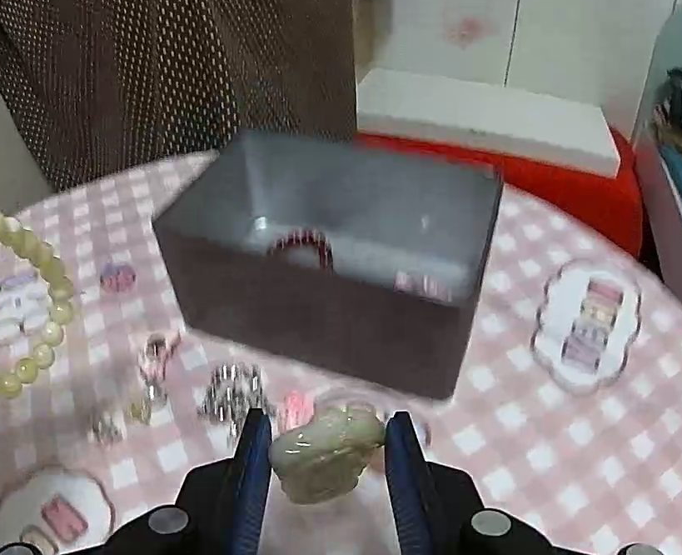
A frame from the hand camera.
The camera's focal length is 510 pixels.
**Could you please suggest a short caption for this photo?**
Gripper holding a pale green pendant

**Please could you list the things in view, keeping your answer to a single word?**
Trinkets

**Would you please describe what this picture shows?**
A gripper holds a pale green carved piece in front of an open dark grey box on a table with a pink and white checked cloth, with beads and small trinkets scattered around.

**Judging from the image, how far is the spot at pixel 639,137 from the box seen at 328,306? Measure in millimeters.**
1308

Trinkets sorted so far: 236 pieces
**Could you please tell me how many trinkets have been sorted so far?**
So far, 236 pieces have been sorted.

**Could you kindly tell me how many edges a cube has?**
A cube has 12 edges.

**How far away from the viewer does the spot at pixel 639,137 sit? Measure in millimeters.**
1169

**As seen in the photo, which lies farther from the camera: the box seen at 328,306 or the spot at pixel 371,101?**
spot at pixel 371,101

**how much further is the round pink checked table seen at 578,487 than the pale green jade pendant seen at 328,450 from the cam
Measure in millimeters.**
73

